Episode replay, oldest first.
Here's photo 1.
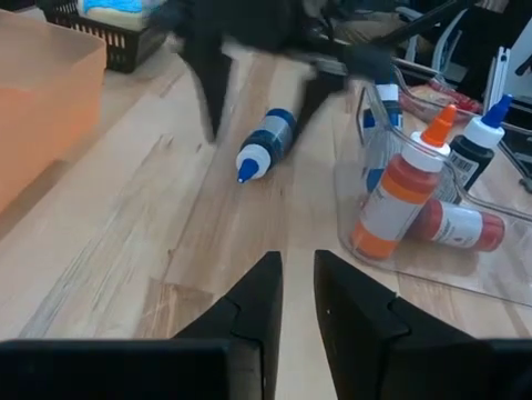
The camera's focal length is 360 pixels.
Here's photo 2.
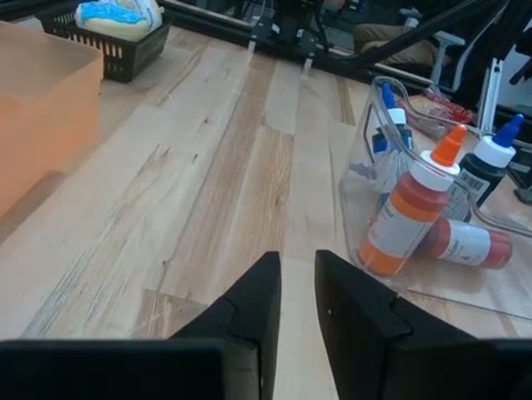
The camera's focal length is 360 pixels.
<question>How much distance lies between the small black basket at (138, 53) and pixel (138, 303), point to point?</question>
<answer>12.4 inches</answer>
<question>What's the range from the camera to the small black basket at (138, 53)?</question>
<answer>16.3 inches</answer>
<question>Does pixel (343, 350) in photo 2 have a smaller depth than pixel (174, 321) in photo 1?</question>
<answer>yes</answer>
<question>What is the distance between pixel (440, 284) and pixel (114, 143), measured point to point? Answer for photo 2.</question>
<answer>12.3 inches</answer>
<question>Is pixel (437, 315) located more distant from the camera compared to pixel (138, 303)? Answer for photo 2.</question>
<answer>yes</answer>
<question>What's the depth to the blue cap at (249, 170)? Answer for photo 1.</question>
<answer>12.1 inches</answer>
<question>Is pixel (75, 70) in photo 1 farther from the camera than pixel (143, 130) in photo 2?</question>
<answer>no</answer>
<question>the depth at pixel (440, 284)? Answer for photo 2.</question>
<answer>11.5 inches</answer>
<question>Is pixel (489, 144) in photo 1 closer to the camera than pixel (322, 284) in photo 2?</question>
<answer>no</answer>
